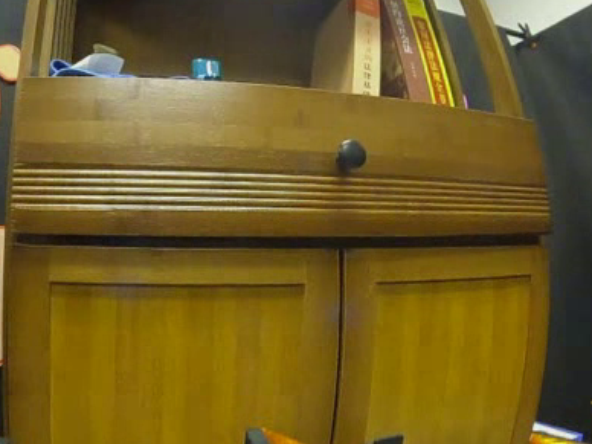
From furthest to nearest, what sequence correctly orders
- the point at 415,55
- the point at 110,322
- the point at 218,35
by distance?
1. the point at 218,35
2. the point at 415,55
3. the point at 110,322

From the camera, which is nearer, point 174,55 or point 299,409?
point 299,409

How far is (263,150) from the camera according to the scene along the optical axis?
0.412 metres

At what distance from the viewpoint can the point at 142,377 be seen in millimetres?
348

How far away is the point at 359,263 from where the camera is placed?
430 mm

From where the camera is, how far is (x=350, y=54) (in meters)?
0.701

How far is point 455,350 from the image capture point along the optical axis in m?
0.439

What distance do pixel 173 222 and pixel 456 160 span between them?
299 mm

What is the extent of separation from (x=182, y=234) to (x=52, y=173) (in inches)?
4.59

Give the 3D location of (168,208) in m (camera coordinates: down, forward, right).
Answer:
(-0.012, 0.371, -0.099)

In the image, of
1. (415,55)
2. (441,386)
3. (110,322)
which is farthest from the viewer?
(415,55)

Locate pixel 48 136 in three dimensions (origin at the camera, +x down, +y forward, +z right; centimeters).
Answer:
(-8.0, 34.7, -19.4)

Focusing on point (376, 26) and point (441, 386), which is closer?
point (441, 386)

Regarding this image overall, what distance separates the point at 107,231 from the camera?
0.349m

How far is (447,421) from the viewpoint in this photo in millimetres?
436

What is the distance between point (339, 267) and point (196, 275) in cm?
12.8

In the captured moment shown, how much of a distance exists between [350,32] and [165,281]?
0.552 m

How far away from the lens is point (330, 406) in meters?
0.407

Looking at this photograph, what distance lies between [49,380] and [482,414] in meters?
0.425

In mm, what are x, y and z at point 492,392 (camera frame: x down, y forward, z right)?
(195, 463, 223)

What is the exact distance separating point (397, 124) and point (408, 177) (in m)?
0.060

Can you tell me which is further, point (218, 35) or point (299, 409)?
point (218, 35)

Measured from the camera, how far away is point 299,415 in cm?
39.5
